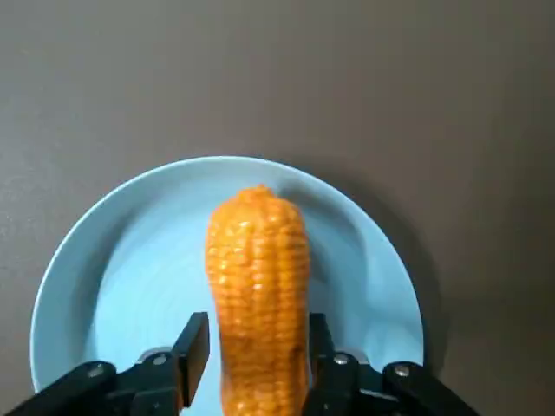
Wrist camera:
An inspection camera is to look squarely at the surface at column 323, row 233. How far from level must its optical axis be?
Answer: 75°
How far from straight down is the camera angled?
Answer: 3°
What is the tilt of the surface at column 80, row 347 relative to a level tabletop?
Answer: 16°
